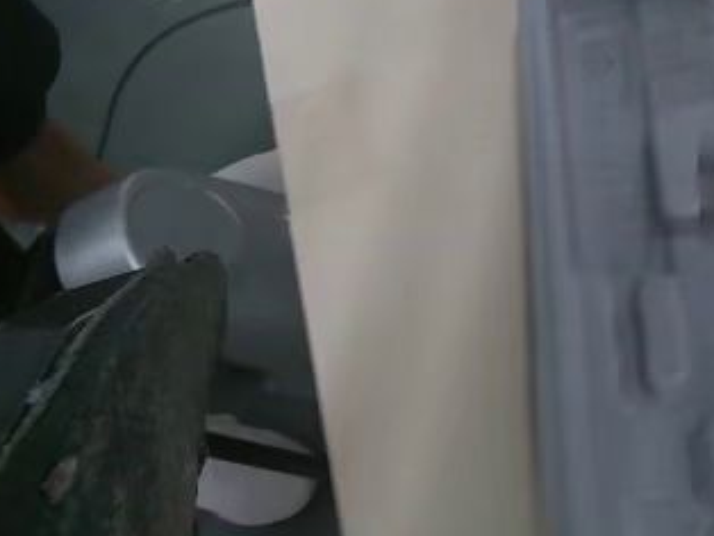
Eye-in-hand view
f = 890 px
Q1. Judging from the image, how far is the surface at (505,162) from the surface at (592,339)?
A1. The surface at (505,162) and the surface at (592,339) are 71 millimeters apart.

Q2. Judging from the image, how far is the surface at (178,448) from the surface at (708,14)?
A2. The surface at (178,448) and the surface at (708,14) are 213 millimeters apart.

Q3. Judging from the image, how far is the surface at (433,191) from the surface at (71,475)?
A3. The surface at (433,191) and the surface at (71,475) are 206 millimeters apart.

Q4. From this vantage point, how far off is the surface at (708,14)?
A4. The surface at (708,14) is at a depth of 241 millimeters.

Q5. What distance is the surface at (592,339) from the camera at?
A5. The surface at (592,339) is at a depth of 209 millimeters.

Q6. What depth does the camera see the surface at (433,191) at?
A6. From the viewpoint of this photo, the surface at (433,191) is 266 millimeters away.

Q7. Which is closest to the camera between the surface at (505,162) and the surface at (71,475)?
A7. Measured from the camera, the closer of the surface at (505,162) and the surface at (71,475) is the surface at (71,475).

